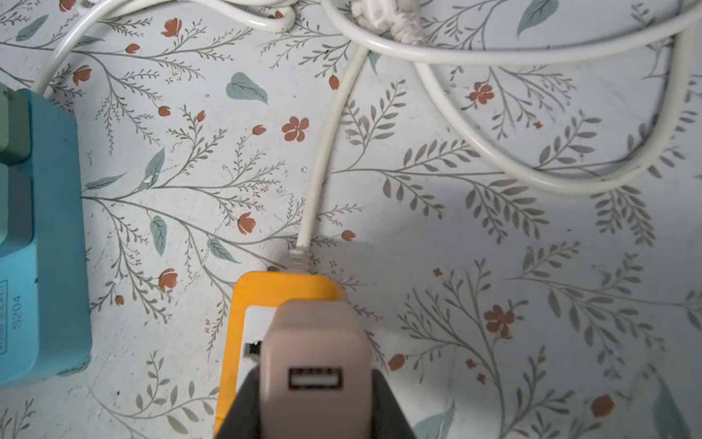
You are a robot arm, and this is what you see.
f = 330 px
depth to pixel column 212, row 185 (meters): 0.19
3D dist pixel column 215, row 182 to pixel column 688, row 386 (meters): 0.24
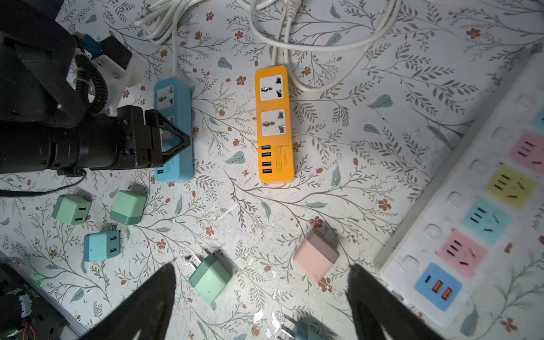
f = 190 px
depth to pixel column 369, row 120 (meters): 0.27
3D dist pixel column 460, row 257 to pixel column 293, row 19 (meters): 0.36
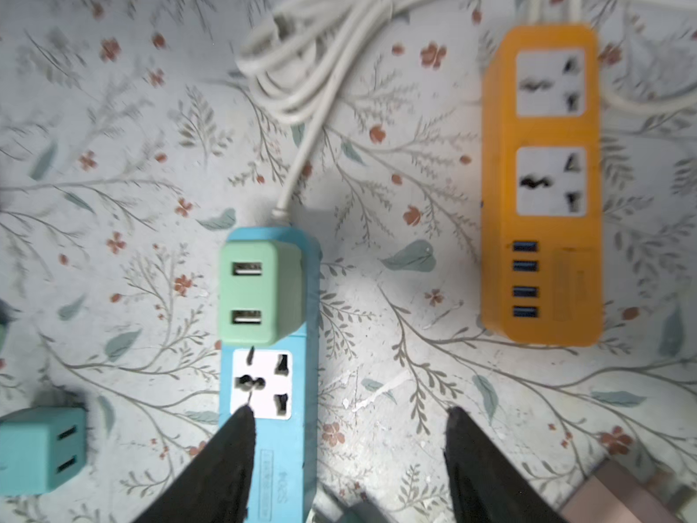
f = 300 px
depth to pixel column 674, row 285 (meters): 0.17
3D dist pixel column 674, row 285 to pixel column 613, row 101 (meters): 0.11
